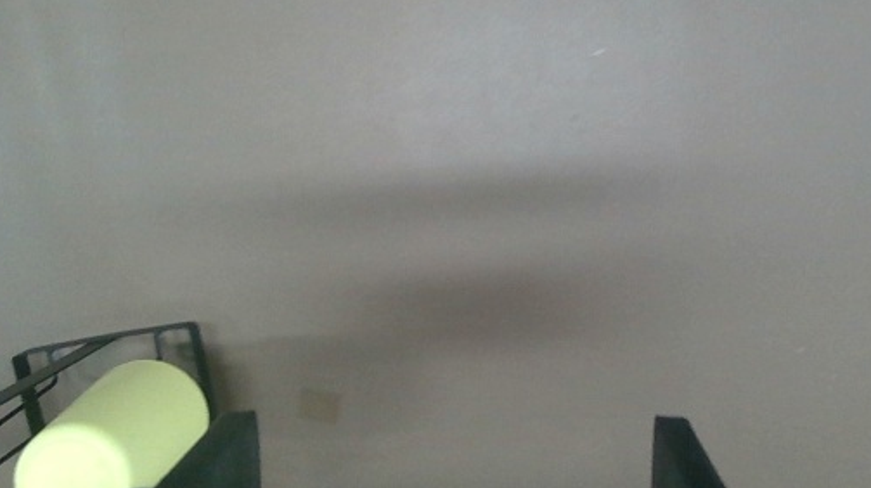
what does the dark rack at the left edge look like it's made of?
thin metal wire or bars
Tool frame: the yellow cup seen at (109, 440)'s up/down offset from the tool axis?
down 9.3 cm
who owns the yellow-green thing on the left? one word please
unknown
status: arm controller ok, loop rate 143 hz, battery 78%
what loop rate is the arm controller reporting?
the loop rate is 143 hz.
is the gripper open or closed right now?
it's open
